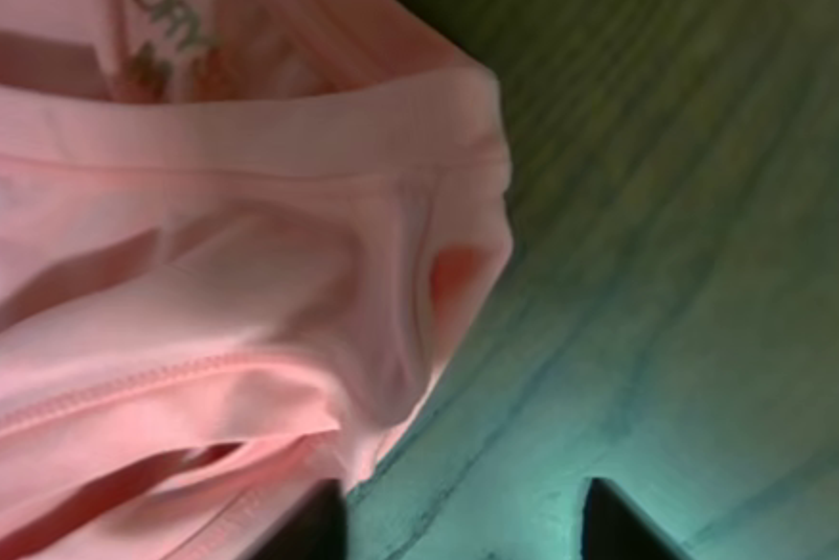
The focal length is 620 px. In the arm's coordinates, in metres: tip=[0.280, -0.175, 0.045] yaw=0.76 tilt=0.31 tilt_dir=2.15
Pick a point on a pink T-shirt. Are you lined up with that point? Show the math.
Pink T-shirt: pixel (182, 150)
Going straight down, the gripper lands at: (451, 413)
Gap right in the image ≈ -0.057 m
Gap up in the image ≈ 0.061 m
Image right, in the arm's axes = (cos(yaw), sin(yaw)) = (cos(0.76), sin(0.76)) = (0.725, 0.689)
Image up, in the arm's axes = (-sin(yaw), cos(yaw)) = (-0.689, 0.725)
Move = gap right · image right + gap up · image up = -0.057 · (0.725, 0.689) + 0.061 · (-0.689, 0.725) = (-0.083, 0.005) m
New position = tip + move = (0.280, -0.175) + (-0.083, 0.005) = (0.197, -0.170) m
Length of the move = √((-0.083)² + 0.005²) = 0.083 m
Lined up (within 0.02 m)? 0.083 ≥ 0.02, so no
